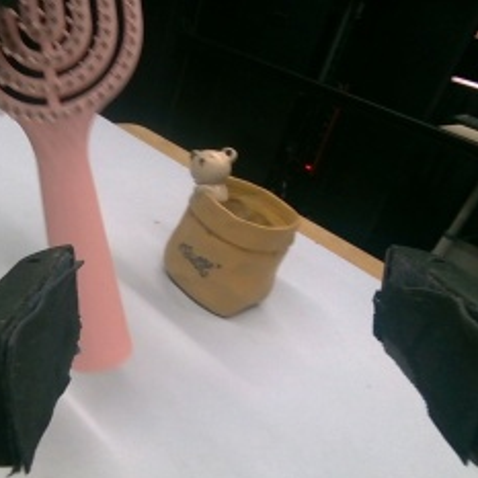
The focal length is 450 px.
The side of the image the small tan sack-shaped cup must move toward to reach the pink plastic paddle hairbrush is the left.
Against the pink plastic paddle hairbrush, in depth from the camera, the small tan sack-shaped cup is farther.
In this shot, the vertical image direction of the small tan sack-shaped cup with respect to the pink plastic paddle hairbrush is down.
